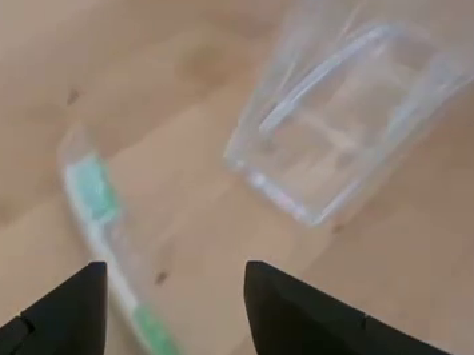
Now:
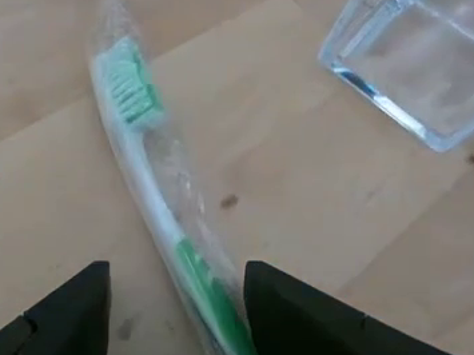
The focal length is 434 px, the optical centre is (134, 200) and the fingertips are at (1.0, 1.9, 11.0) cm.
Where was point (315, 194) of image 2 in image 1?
[224, 266]
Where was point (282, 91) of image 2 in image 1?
[197, 185]
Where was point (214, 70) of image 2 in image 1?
[148, 171]
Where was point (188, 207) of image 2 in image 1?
[140, 281]
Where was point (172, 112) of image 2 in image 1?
[123, 208]
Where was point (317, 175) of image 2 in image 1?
[224, 251]
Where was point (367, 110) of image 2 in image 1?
[259, 197]
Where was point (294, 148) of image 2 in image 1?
[207, 231]
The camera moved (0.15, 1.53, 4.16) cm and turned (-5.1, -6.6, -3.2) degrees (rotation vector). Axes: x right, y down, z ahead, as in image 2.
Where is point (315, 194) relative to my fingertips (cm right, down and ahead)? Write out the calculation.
Same point in image 1: (224, 266)
Lens distortion: small
With the camera's turn undone = (224, 266) rotated by (5.1, 6.6, 3.2) degrees = (274, 235)
Disparity in x = 274 − 315 = -41 px
Pixels from centre = 274 − 134 = 140 px
Depth = (focal length × move right − pixels from centre × move ahead) / disparity = (434 × 0.15 − 140 × 4.16) / (-41) = (65.1 − 582.4) / (-41) = -517.3 / (-41) = 12.6 cm
Right of the camera = (x − centre x) × depth / focal length = (315 − 134) × 12.6 / 434 = 5.3 cm
Down from the camera = (y − centre y) × depth / focal length = (194 − 200) × 12.6 / 434 = -0.2 cm
Offset = (right, down, depth) − fingertips = (5.3, -0.2, 12.6) − (1.0, 1.9, 11.0) = (4.3, -2.1, 1.6) cm
Between the fingers? no
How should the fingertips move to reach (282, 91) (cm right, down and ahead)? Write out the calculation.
Same point in image 1: (197, 185)
Lens distortion: small
With the camera's turn undone = (197, 185) rotated by (5.1, 6.6, 3.2) degrees = (252, 150)
Disparity in y = 150 − 91 = 59 px
Pixels from centre = 150 − 200 = -50 px
Depth = (focal length × move down − pixels from centre × move ahead) / disparity = (434 × 1.53 − (-50) × 4.16) / 59 = (664.02 − (-208)) / 59 = 872.02 / 59 = 14.8 cm
Right of the camera = (x − centre x) × depth / focal length = (282 − 134) × 14.8 / 434 = 5.0 cm
Down from the camera = (y − centre y) × depth / focal length = (91 − 200) × 14.8 / 434 = -3.7 cm
Offset = (right, down, depth) − fingertips = (5.0, -3.7, 14.8) − (1.0, 1.9, 11.0) = (4.0, -5.6, 3.8) cm
Between the fingers? no
